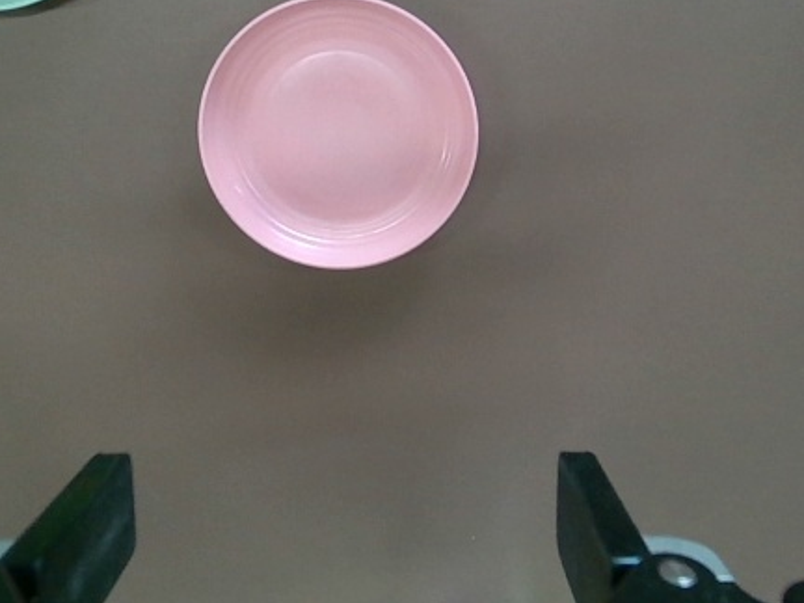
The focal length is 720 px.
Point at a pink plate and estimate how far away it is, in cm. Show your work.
Pixel: (339, 121)
Edge pixels: (200, 131), (477, 131)
Apparent span = 477 − 200 = 277 px
Actual span ≈ 19.7 cm
Distance from the camera = focal length × actual span / apparent span = 720 × 19.7 / 277 = 51.2 cm
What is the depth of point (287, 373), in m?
0.584
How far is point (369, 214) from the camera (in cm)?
54.9
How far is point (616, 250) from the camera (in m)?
0.565
